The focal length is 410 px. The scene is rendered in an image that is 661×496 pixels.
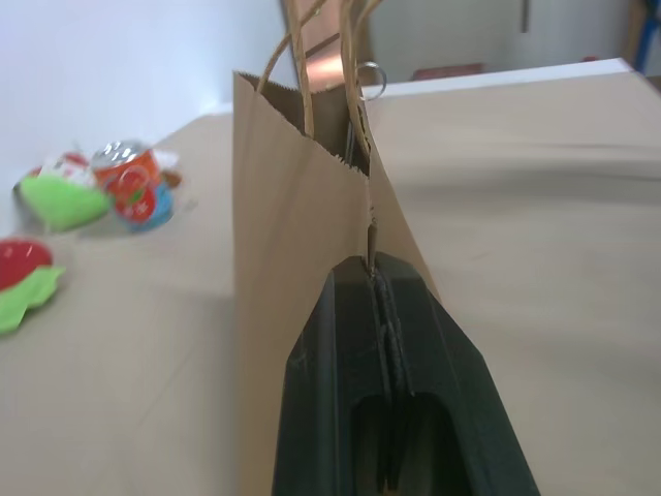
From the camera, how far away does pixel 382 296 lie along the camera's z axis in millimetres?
72

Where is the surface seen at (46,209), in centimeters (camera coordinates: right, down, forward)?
(-33.3, -4.4, 47.8)

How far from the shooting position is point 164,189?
1.520ft

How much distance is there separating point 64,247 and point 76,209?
4.8cm

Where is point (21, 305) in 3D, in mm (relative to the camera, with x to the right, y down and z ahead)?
(-270, 51, 354)

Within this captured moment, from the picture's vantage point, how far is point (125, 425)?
9.72 inches

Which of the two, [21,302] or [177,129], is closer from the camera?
[21,302]

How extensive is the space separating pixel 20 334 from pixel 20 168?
0.297 metres

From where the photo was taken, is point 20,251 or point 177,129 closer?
point 20,251

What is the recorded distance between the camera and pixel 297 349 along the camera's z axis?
0.218ft

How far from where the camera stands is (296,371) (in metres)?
0.063

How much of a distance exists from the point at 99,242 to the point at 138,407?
0.273m

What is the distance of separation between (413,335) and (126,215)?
44.9 centimetres

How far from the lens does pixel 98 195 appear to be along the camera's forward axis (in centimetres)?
49.5

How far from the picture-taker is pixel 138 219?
0.448 metres

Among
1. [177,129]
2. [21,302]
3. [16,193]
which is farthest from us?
[177,129]

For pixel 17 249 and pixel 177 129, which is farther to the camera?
pixel 177 129

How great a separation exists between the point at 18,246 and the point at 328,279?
421 millimetres

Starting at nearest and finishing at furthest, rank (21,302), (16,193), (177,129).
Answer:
(21,302) → (16,193) → (177,129)

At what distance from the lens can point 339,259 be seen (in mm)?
97

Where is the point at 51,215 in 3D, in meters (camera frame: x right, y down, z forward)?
(-0.330, -0.037, 0.479)

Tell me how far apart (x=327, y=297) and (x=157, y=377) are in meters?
0.245

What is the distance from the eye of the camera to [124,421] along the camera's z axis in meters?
0.250
